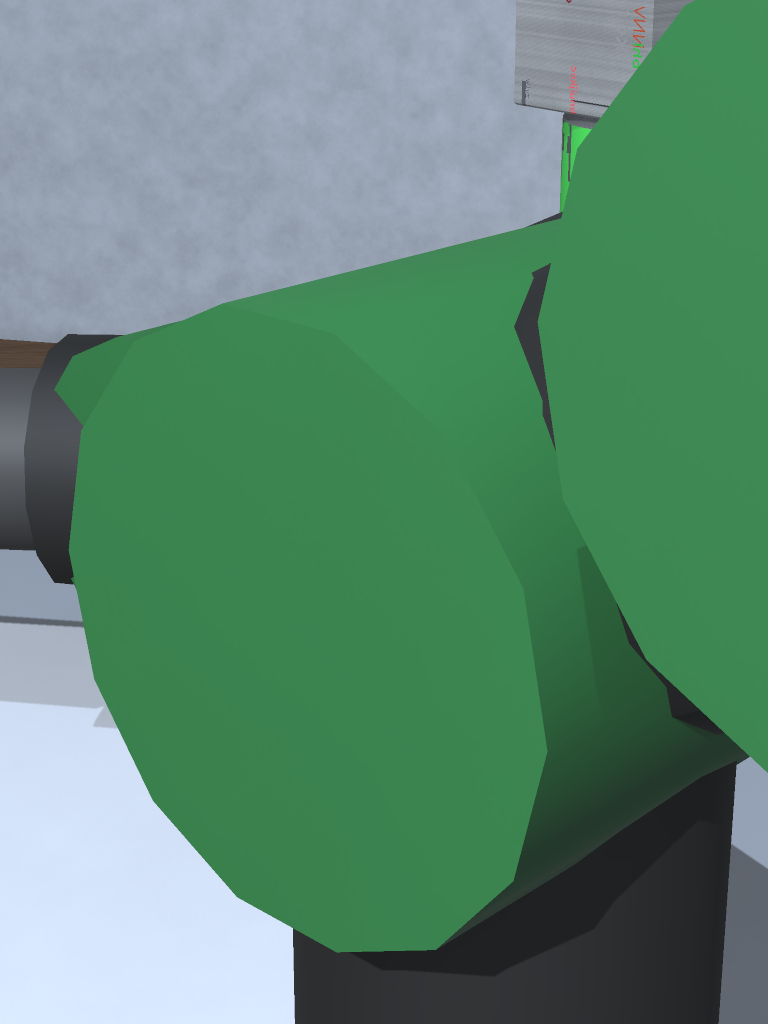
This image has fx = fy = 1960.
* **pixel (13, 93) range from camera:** 359.8 centimeters
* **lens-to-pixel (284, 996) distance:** 50.5 centimeters
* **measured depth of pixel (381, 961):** 32.6 centimeters
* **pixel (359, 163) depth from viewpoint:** 347.6 centimeters
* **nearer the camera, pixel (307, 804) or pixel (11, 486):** pixel (307, 804)
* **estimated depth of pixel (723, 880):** 34.1 centimeters
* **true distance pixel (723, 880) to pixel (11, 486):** 30.9 centimeters
